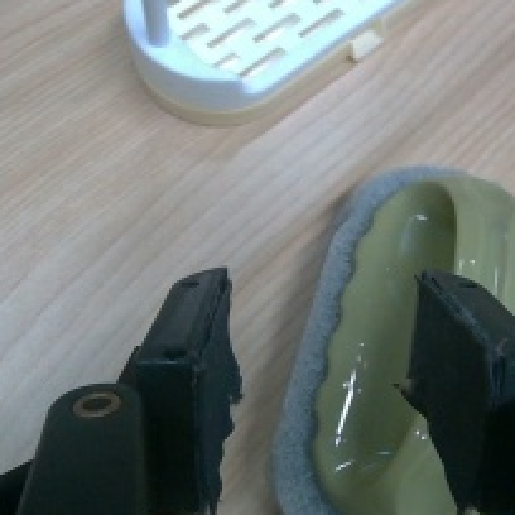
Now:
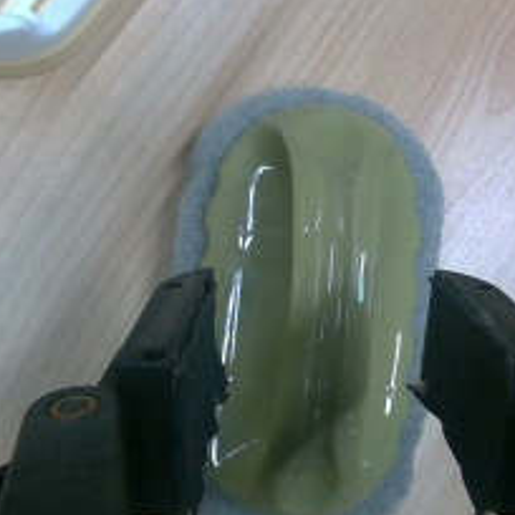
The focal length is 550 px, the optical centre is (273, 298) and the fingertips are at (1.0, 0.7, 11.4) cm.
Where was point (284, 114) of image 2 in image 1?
[440, 178]
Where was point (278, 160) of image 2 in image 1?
[433, 211]
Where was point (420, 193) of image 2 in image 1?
out of view
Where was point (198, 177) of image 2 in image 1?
[352, 219]
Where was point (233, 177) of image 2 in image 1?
[386, 222]
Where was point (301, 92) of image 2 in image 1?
[448, 171]
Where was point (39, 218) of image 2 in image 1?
[197, 235]
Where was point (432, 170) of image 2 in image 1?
out of view
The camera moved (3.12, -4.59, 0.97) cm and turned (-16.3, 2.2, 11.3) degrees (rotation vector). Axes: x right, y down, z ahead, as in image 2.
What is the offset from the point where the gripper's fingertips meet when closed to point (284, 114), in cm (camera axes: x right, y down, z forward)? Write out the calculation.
In image 1: (440, 178)
Lens distortion: small
Without the rotation = (440, 178) rotated by (16.3, -2.2, -11.3) degrees = (390, -32)
Parallax in y = -32 - 114 = -146 px
Pixels from centre = -32 - 298 = -330 px
Depth = (focal length * move down - pixels from centre * move ahead) / parallax = (550 * (-4.59) - (-330) * 0.97) / (-146) = (-2524.5 - (-320.1)) / (-146) = -2204.4 / (-146) = 15.1 cm
Right of the camera = (x - centre x) * depth / focal length = (284 - 273) * 15.1 / 550 = 0.3 cm
Down from the camera = (y - centre y) * depth / focal length = (114 - 298) * 15.1 / 550 = -5.1 cm
From the fingertips = (right, down, depth) - fingertips = (0.3, -5.1, 15.1) - (1.0, 0.7, 11.4) = (-0.7, -5.8, 3.7) cm
If I closed now, would that point be between the fingertips? no
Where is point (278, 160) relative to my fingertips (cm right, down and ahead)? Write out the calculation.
In image 1: (433, 211)
Lens distortion: small
Without the rotation = (433, 211) rotated by (16.3, -2.2, -11.3) degrees = (387, 9)
Parallax in y = 9 - 160 = -151 px
Pixels from centre = 9 - 298 = -289 px
Depth = (focal length * move down - pixels from centre * move ahead) / parallax = (550 * (-4.59) - (-289) * 0.97) / (-151) = (-2524.5 - (-280.33)) / (-151) = -2244.17 / (-151) = 14.9 cm
Right of the camera = (x - centre x) * depth / focal length = (278 - 273) * 14.9 / 550 = 0.1 cm
Down from the camera = (y - centre y) * depth / focal length = (160 - 298) * 14.9 / 550 = -3.7 cm
From the fingertips = (right, down, depth) - fingertips = (0.1, -3.7, 14.9) - (1.0, 0.7, 11.4) = (-0.9, -4.4, 3.5) cm
If I closed now, would that point be between the fingertips? no
